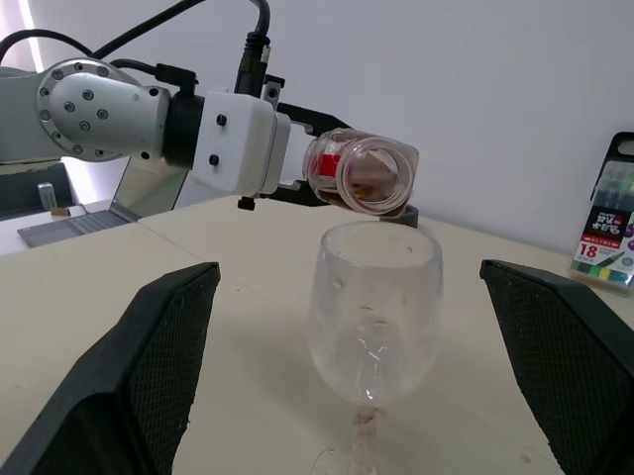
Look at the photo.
Operator: Give me the range from the camera to the surface at (x=29, y=158). Measure in metres.
Robot: Somewhere near 0.220 meters.
Operator: Say whether the bottle is located less than 0.1 meters from the camera that shot this.
Robot: no
Operator: Estimate the camera's range to the surface at (x=254, y=296). Measure in metres.
Robot: The depth is 0.457 meters.
